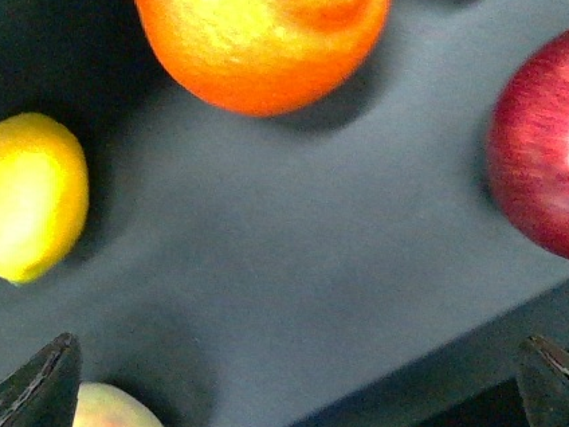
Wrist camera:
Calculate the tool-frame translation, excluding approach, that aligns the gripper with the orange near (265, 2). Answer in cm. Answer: left 0.4 cm and up 5.1 cm
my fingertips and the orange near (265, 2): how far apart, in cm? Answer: 10.7 cm
